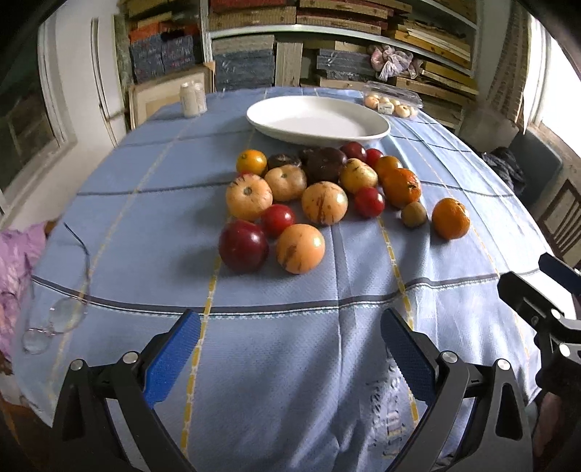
In the camera view, does sliding the dark red apple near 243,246 toward the orange near 450,220 mean moving it left or right?
1. left
2. right
2.
Hit the orange near 450,220 sideways toward the nearest side edge of the frame. Which way is that, right or left?
1. left
2. right
2.
